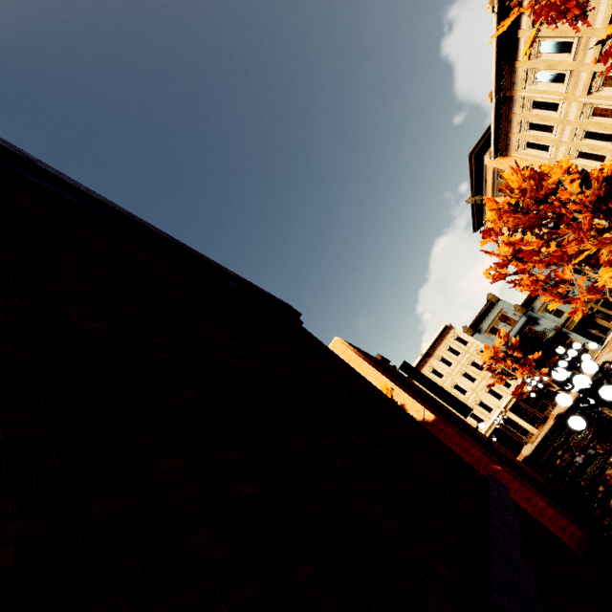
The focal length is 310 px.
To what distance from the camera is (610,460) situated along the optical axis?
12375 millimetres

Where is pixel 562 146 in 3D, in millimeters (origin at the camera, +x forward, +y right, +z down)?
(19000, 15942, -9886)

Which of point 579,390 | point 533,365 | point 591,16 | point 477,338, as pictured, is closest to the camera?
point 579,390

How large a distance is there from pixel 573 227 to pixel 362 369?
11.3 meters

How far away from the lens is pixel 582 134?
17.6m

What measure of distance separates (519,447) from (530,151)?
2948 centimetres

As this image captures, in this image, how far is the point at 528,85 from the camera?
17078 mm

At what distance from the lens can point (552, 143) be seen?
63.0 ft

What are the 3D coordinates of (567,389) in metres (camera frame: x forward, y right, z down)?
(5.82, 4.98, 1.59)

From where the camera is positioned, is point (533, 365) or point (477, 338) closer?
point (533, 365)

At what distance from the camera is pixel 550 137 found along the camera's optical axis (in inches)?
752

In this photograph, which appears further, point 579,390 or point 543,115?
point 543,115

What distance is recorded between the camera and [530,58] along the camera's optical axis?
15977mm

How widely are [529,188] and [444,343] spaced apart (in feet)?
86.9

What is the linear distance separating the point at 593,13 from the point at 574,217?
848cm

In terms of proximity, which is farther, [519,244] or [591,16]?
[519,244]

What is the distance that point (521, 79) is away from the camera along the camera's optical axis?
1697 cm

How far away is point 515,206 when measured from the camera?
51.4 feet

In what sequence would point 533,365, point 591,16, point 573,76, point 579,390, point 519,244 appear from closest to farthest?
1. point 579,390
2. point 591,16
3. point 573,76
4. point 519,244
5. point 533,365

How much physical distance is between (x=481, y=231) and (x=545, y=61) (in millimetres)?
9030

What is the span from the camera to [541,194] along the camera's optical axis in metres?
14.8

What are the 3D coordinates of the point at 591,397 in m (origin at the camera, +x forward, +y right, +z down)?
(5.62, 5.24, 1.68)

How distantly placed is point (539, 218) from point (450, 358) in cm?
2532
